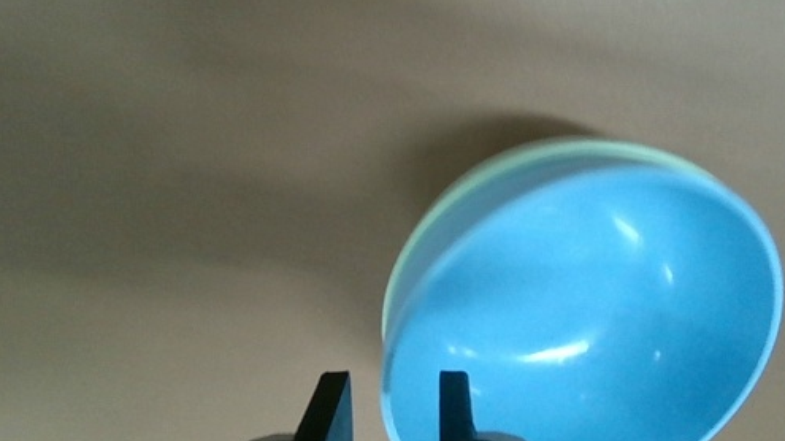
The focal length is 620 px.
### Are my finger tips less than 20 centimetres off from the blue bowl at (587, 321)?
yes

### Distance and direction, both horizontal and vertical, from the gripper's aim to the green bowl at (427, 238)? In centimetres, please.
Aiming the tool tip at the green bowl at (427, 238) without moving forward requires 0.8 centimetres to the right and 3.7 centimetres up.

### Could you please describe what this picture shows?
A shiny blue bowl is tilted in front of or inside a pale green one on a plain beige-grey surface, with two dark gripper fingers at the bottom edge.

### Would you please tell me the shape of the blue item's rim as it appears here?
A rounded oval

